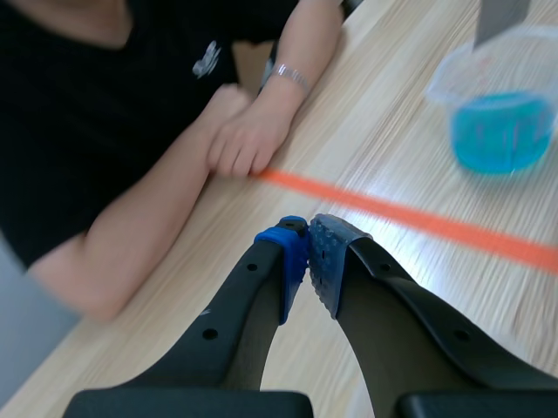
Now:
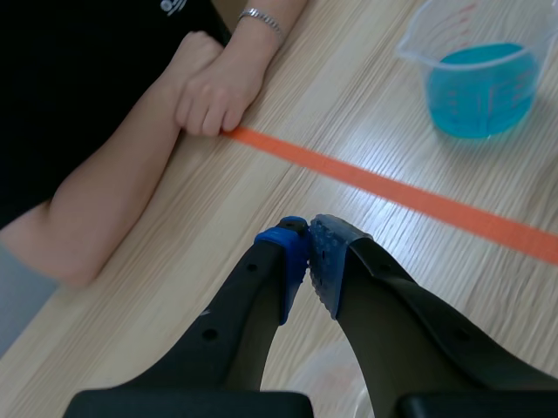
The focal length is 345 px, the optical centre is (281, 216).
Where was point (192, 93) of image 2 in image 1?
[225, 136]
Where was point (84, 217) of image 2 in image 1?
[118, 248]
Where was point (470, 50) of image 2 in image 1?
[487, 97]
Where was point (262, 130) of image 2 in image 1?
[291, 170]
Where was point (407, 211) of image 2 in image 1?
[440, 240]
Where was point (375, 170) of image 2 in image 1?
[405, 203]
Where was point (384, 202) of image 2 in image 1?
[417, 232]
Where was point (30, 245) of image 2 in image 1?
[64, 274]
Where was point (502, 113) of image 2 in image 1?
[526, 148]
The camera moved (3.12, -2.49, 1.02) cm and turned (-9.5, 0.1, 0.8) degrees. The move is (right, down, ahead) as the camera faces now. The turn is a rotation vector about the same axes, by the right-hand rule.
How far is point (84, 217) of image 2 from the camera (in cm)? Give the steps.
Match in image 1: (118, 248)
Lens distortion: small
Corrected for the turn = (118, 248) rotated by (9.5, -0.1, -0.8) degrees = (118, 193)
Parallax in x = 118 - 84 = 34 px
Pixels from centre = 118 - 281 = -163 px
Depth = (focal length * move right - pixels from centre * move ahead) / parallax = (345 * 3.12 - (-163) * 1.02) / 34 = (1076.4 - (-166.26)) / 34 = 1242.66 / 34 = 36.5 cm
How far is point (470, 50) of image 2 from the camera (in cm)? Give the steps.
Match in image 1: (487, 97)
Lens distortion: small
Corrected for the turn = (487, 97) rotated by (9.5, -0.1, -0.8) degrees = (500, 25)
Parallax in x = 500 - 470 = 30 px
Pixels from centre = 500 - 281 = 219 px
Depth = (focal length * move right - pixels from centre * move ahead) / parallax = (345 * 3.12 - 219 * 1.02) / 30 = (1076.4 - 223.38) / 30 = 853.02 / 30 = 28.4 cm
